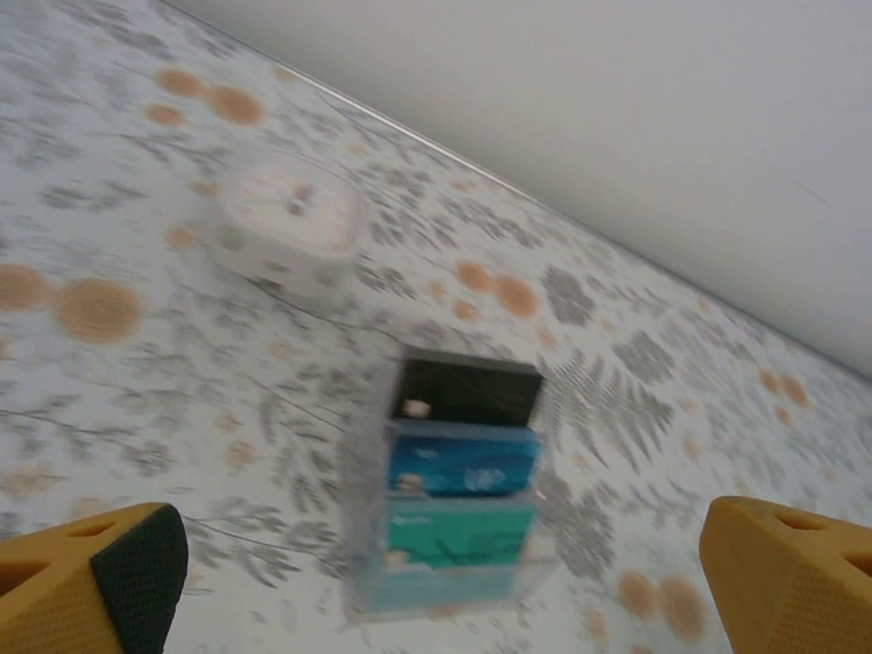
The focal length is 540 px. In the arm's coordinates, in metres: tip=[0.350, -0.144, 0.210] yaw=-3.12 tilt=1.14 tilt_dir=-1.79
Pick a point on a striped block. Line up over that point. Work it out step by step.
Striped block: pixel (457, 497)
Where the gripper would land: (234, 646)
Gap right in the image ≈ 0.089 m
Gap up in the image ≈ 0.067 m
Image right, in the arm's axes = (cos(yaw), sin(yaw)) = (cos(-3.12), sin(-3.12)) = (-1.000, -0.022)
Image up, in the arm's axes = (-sin(yaw), cos(yaw)) = (0.022, -1.000)
Move = gap right · image right + gap up · image up = 0.089 · (-1.000, -0.022) + 0.067 · (0.022, -1.000) = (-0.088, -0.069) m
Target = tip + move = (0.350, -0.144) + (-0.088, -0.069) = (0.262, -0.213) m
Distance to move = √((-0.088)² + (-0.069)²) = 0.112 m
Lined up already (within 0.02 m)? 0.112 ≥ 0.02, so no
